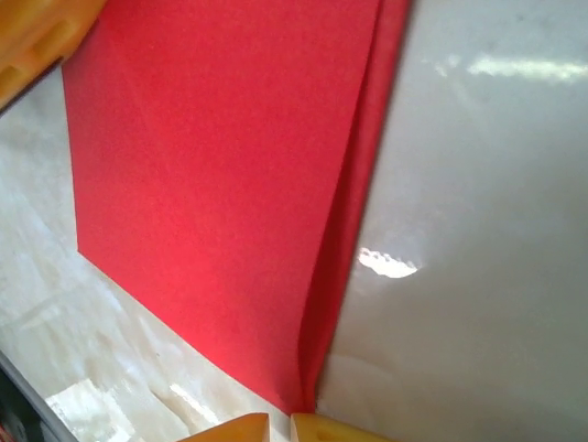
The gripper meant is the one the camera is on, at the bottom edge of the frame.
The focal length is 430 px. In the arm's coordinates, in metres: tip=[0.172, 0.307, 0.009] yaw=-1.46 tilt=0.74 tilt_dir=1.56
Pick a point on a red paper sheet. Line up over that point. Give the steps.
Red paper sheet: at (227, 118)
Going straight down, the gripper lands at: (284, 431)
Error right in the image ~ -0.010 m
Error up in the image ~ 0.064 m
Image right, in the arm's axes = (cos(yaw), sin(yaw)) = (cos(-1.46), sin(-1.46)) = (0.111, -0.994)
Image up, in the arm's axes = (-sin(yaw), cos(yaw)) = (0.994, 0.111)
Move = error right * image right + error up * image up = -0.010 * (0.111, -0.994) + 0.064 * (0.994, 0.111) = (0.063, 0.017) m
New position = tip + move = (0.172, 0.307) + (0.063, 0.017) = (0.235, 0.324) m
Distance to move = sqrt(0.063**2 + 0.017**2) = 0.065 m
Lined up already (within 0.02 m)? 0.065 >= 0.02, so no
